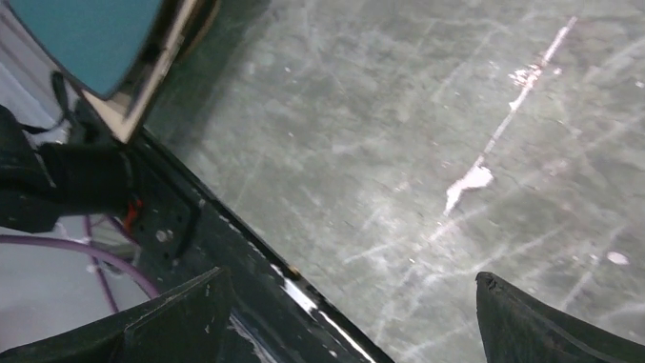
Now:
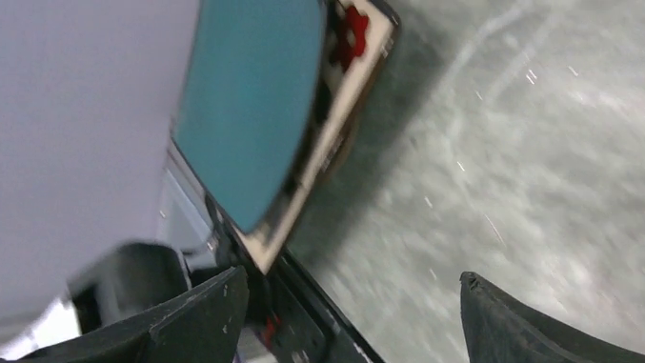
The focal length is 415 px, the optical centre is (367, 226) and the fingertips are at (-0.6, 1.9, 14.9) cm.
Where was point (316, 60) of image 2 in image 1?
out of view
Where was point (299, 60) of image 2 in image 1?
out of view
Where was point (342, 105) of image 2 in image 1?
out of view
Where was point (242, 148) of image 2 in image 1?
[97, 13]
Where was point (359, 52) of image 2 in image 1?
out of view
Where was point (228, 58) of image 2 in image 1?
out of view
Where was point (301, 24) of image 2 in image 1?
out of view
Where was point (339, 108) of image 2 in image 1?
out of view
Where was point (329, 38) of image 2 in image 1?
out of view
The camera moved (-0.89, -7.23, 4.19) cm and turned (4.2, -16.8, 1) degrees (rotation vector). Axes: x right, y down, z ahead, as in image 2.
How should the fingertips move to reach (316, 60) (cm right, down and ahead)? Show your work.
Match in image 1: out of view, so can't triangulate
Depth ≈ 24.3 cm
Right of the camera = (x − centre x) × depth ÷ focal length = (316 − 367) × 24.3 ÷ 415 = -3.0 cm
Down from the camera = (y − centre y) × depth ÷ focal length = (60 − 226) × 24.3 ÷ 415 = -9.7 cm
Offset = (right, down, depth) − fingertips = (-3.0, -9.7, 24.3) − (-0.6, 1.9, 14.9) = (-2.4, -11.6, 9.4) cm
Between the fingers? no
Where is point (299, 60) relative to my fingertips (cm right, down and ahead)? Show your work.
Match in image 1: out of view, so can't triangulate
Depth ≈ 25.4 cm
Right of the camera = (x − centre x) × depth ÷ focal length = (299 − 367) × 25.4 ÷ 415 = -4.2 cm
Down from the camera = (y − centre y) × depth ÷ focal length = (60 − 226) × 25.4 ÷ 415 = -10.2 cm
Offset = (right, down, depth) − fingertips = (-4.2, -10.2, 25.4) − (-0.6, 1.9, 14.9) = (-3.6, -12.1, 10.5) cm
Between the fingers? no
